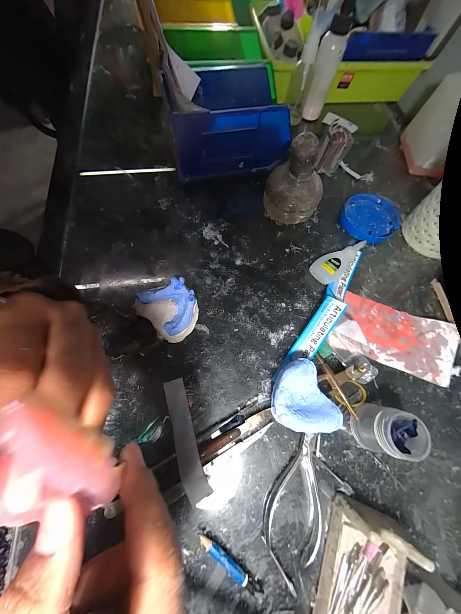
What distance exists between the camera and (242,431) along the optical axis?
0.219 m

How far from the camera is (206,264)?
0.288 meters

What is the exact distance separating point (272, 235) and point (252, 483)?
29.1cm

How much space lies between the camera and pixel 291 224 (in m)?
0.315

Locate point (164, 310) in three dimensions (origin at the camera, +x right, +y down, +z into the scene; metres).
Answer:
(-0.075, 0.004, 0.246)

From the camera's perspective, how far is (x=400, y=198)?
1.160 feet

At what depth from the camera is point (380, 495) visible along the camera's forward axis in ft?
0.694

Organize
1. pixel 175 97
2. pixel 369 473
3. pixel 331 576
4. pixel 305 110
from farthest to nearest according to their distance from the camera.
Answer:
1. pixel 305 110
2. pixel 175 97
3. pixel 369 473
4. pixel 331 576

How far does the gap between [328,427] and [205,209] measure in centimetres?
30.8

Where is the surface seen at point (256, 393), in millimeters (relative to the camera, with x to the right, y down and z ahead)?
(28, 94, 237)

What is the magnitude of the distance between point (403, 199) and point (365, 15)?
0.318 metres

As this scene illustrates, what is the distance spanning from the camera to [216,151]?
30.5 cm

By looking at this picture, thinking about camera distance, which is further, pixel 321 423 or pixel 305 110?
pixel 305 110

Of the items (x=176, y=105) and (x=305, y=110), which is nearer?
(x=176, y=105)

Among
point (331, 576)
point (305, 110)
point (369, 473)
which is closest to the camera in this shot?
point (331, 576)

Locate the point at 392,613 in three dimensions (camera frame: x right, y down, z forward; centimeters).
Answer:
(13.0, 24.6, 17.5)

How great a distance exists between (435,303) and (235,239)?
0.912ft

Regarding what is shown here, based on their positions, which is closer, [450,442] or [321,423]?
[321,423]

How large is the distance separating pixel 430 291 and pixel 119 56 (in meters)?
0.795

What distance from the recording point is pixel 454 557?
0.653ft

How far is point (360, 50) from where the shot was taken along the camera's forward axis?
35.9cm

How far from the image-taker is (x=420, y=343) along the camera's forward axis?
0.264 metres

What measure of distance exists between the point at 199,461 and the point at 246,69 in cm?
49.6
